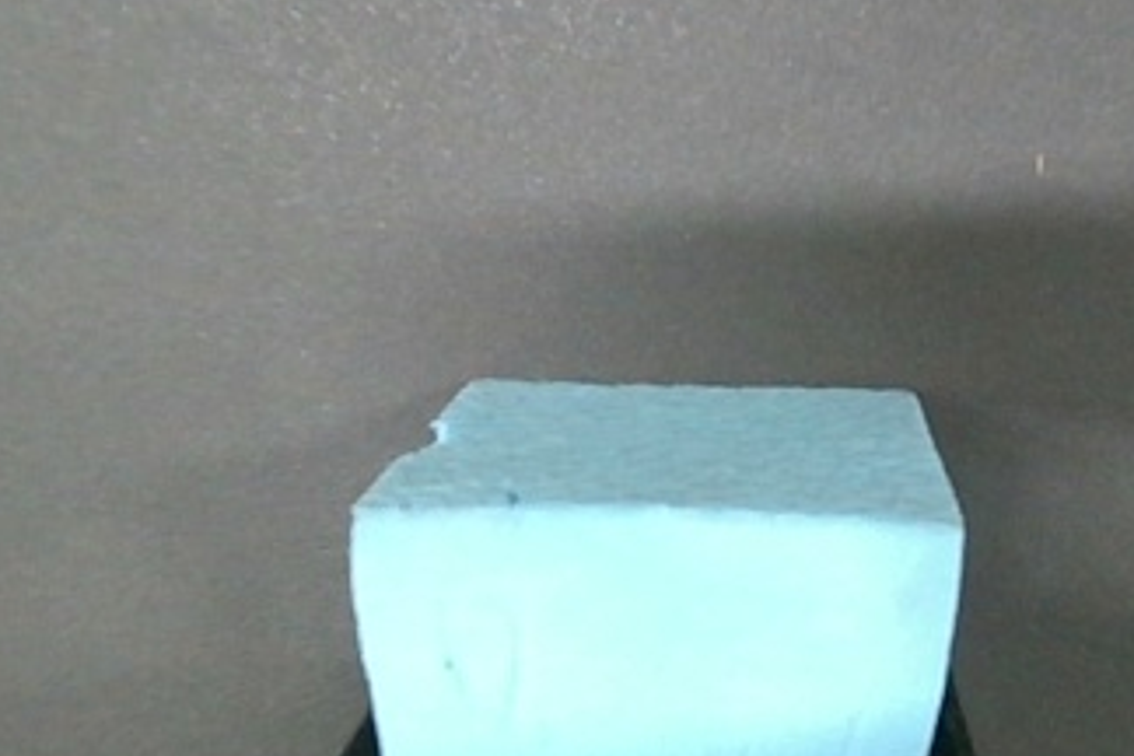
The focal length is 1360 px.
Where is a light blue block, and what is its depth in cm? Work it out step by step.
Location: (659, 610)
Edge pixels: (383, 742), (929, 742)
Size in the image = 929 - 383 = 546 px
Real size ~ 5.2 cm
Distance from the camera = focal length * real size / size in the image = 1360 * 5.2 / 546 = 13.0 cm
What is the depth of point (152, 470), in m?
0.182
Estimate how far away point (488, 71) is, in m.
0.175
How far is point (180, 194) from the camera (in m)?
0.178
